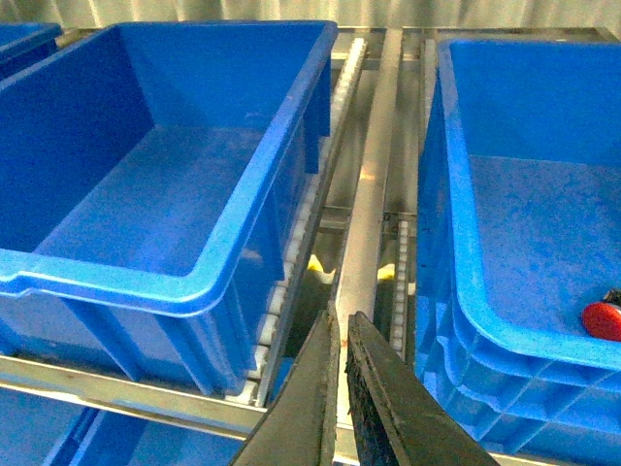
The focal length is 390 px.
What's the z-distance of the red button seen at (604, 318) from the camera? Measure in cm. About 35.5 cm from the camera.
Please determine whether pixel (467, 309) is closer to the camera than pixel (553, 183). yes
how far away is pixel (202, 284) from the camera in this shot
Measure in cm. The depth is 21.1 cm.
